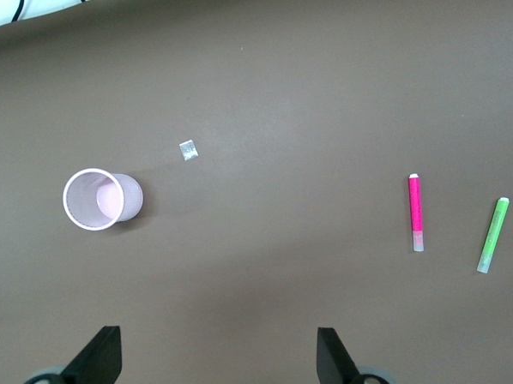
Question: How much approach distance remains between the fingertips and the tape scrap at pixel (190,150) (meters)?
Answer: 0.412 m

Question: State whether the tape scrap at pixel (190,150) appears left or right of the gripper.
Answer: Left

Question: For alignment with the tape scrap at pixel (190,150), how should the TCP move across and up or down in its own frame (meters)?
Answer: Left 0.077 m, up 0.127 m

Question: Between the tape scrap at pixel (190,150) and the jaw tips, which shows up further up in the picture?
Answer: The tape scrap at pixel (190,150)

